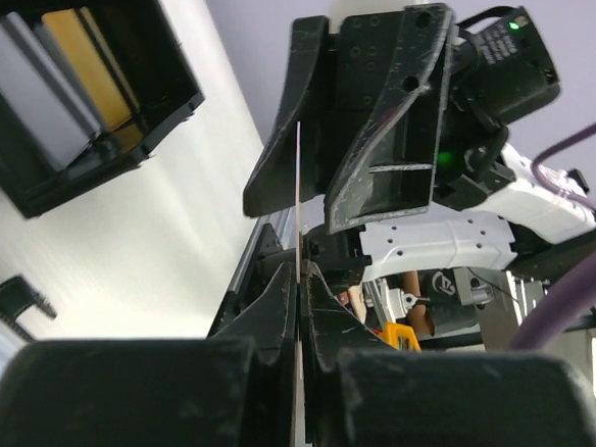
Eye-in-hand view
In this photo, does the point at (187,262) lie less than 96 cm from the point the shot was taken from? Yes.
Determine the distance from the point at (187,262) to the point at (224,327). Somewhere around 0.09 m.
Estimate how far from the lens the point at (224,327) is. About 0.44 m.
